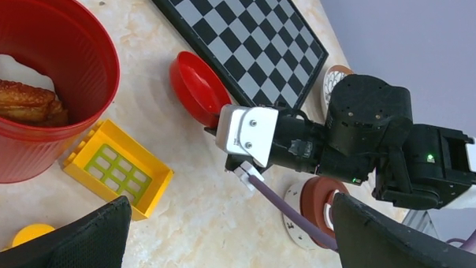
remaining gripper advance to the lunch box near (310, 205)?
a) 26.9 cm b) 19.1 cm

b

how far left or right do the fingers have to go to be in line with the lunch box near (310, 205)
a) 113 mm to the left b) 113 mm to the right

b

